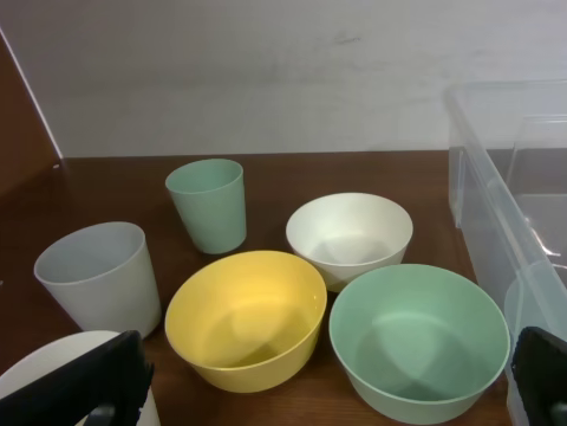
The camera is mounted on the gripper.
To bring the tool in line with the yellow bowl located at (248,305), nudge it left.
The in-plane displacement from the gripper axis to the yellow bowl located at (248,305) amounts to 7.2 centimeters to the left and 13.4 centimeters down.
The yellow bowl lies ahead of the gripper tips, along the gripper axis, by 17.9 centimeters.
